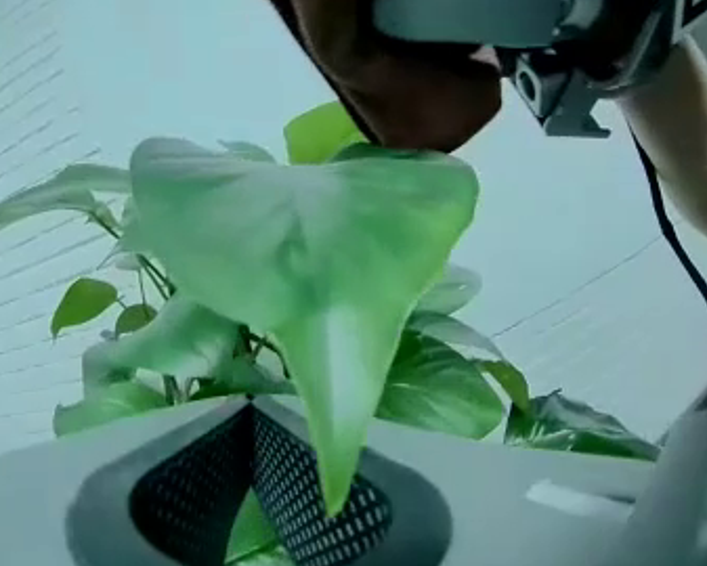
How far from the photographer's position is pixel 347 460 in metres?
0.078

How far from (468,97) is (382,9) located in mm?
53

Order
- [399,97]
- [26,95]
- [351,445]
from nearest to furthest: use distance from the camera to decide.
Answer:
[351,445], [399,97], [26,95]

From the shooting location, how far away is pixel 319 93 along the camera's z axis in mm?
601

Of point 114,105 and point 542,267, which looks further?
point 542,267

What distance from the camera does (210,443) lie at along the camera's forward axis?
0.080 m

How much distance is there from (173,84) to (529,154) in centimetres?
84.5

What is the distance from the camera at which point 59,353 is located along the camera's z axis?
557 millimetres

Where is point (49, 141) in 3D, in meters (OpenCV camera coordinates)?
(-0.692, -0.330, 0.465)

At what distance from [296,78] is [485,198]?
1.618 feet

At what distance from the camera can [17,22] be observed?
0.359 meters

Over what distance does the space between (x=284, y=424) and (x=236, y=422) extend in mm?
16

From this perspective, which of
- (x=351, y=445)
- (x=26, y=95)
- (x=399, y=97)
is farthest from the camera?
(x=26, y=95)

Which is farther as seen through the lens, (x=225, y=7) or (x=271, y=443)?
(x=225, y=7)

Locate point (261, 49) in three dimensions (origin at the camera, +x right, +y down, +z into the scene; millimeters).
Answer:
(-169, -507, 556)

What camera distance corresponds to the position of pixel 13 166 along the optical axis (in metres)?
0.445

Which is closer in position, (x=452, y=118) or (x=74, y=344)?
(x=452, y=118)

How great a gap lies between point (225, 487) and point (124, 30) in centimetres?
89.3

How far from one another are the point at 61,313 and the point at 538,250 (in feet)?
3.111

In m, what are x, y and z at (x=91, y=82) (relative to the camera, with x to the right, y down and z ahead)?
(-0.576, -0.468, 0.469)

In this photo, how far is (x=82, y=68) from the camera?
0.455m

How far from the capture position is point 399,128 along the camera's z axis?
13.5cm

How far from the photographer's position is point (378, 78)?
116mm
